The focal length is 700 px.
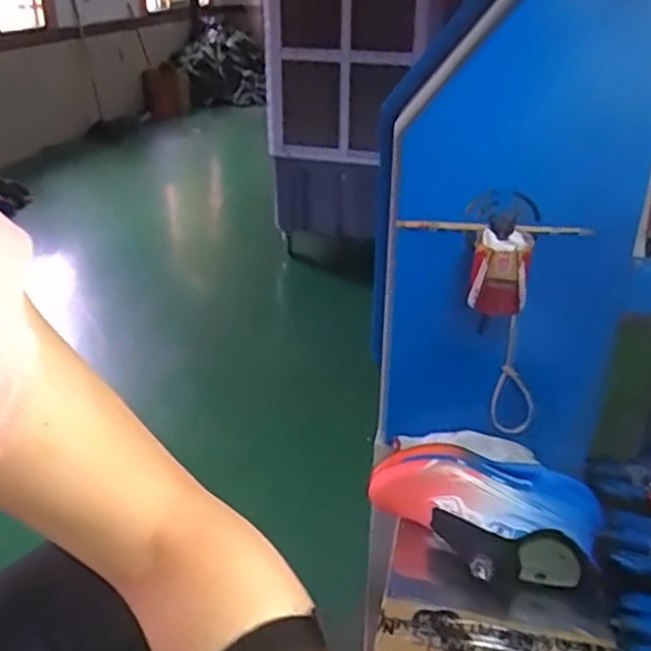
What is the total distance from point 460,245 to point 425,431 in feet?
0.912

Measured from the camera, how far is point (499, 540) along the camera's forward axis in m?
0.761

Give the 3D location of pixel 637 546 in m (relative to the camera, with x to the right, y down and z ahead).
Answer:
(0.387, 0.274, 0.864)

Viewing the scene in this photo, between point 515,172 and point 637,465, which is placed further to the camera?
point 515,172

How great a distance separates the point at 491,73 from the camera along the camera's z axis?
1.163 meters

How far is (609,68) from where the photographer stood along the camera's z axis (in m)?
0.900

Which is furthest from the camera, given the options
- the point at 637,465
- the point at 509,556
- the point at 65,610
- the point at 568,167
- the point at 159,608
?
the point at 568,167

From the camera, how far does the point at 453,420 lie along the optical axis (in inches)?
37.38

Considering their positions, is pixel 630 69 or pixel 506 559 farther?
pixel 630 69

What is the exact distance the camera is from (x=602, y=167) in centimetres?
111.1

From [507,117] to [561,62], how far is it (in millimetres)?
222

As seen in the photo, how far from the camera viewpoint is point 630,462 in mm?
990

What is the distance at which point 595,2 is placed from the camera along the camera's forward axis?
31.47 inches

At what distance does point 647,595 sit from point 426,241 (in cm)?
48.1

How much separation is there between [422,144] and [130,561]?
1289 millimetres

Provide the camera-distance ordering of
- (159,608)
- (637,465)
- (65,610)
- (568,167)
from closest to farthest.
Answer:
(159,608) → (65,610) → (637,465) → (568,167)

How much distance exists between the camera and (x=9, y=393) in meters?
0.250

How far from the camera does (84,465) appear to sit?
30.0cm

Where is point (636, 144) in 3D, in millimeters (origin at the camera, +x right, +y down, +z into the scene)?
(452, -263, 1012)

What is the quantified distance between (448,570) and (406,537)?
2.46 inches

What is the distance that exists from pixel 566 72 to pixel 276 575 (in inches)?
34.64

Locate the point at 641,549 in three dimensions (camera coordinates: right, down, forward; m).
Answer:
(0.391, 0.277, 0.859)
